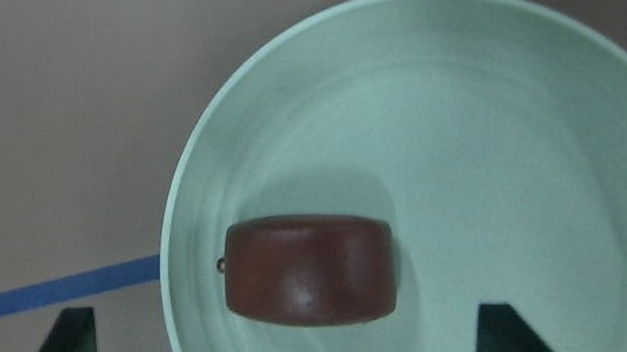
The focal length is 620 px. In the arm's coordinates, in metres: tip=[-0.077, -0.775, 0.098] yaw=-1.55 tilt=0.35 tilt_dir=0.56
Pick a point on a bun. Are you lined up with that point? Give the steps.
Bun: at (311, 270)
Spot straight below the gripper: (299, 296)
Offset right in the picture ≈ 0.004 m
Offset up in the picture ≈ 0.009 m
Picture right, in the arm's axes = (cos(yaw), sin(yaw)) = (cos(-1.55), sin(-1.55)) = (0.021, -1.000)
Picture up, in the arm's axes = (-sin(yaw), cos(yaw)) = (1.000, 0.021)
Move = offset right * picture right + offset up * picture up = 0.004 * (0.021, -1.000) + 0.009 * (1.000, 0.021) = (0.009, -0.004) m
Goal = tip + move = (-0.077, -0.775) + (0.009, -0.004) = (-0.068, -0.779) m
Distance to move = sqrt(0.009^2 + (-0.004)^2) = 0.010 m
Lined up (within 0.02 m)? 0.010 < 0.02, so yes
